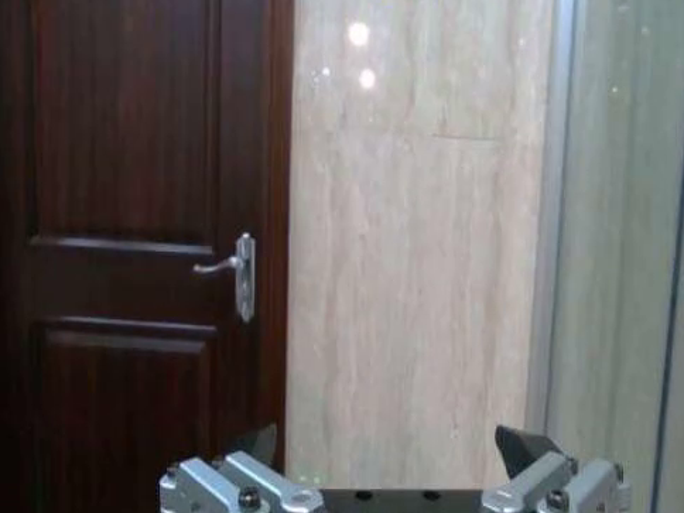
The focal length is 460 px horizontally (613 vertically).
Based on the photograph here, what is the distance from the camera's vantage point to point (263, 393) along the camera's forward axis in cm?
94.7

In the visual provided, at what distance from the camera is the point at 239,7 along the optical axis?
1024mm

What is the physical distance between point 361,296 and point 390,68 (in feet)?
1.121

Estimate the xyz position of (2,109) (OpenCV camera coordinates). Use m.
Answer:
(-0.764, -0.247, 1.091)

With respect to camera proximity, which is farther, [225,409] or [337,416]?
[225,409]

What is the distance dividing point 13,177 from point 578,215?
1226 mm

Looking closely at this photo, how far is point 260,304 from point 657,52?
72.9cm

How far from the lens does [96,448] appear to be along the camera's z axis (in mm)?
1113

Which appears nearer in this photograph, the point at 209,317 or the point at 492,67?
the point at 492,67

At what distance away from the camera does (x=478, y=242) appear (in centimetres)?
91.0

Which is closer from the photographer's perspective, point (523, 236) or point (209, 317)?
point (523, 236)

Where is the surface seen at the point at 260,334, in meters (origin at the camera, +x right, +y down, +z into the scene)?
(-0.162, 0.119, 0.944)

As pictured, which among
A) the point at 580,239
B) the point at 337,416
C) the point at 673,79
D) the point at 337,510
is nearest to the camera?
the point at 337,510

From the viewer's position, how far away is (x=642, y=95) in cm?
63.2

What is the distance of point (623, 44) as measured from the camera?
69.4cm

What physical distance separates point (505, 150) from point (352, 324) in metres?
0.399

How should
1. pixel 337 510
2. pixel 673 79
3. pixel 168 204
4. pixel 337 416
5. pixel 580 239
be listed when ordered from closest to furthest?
pixel 337 510
pixel 673 79
pixel 580 239
pixel 337 416
pixel 168 204

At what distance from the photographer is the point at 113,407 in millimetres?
1105

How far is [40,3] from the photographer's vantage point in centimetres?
107.5

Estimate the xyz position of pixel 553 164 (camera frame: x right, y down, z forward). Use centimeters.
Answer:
(40.8, -13.2, 87.0)

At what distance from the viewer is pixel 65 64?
107.7cm

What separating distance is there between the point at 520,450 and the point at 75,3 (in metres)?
1.209

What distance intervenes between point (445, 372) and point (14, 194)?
1.019 metres
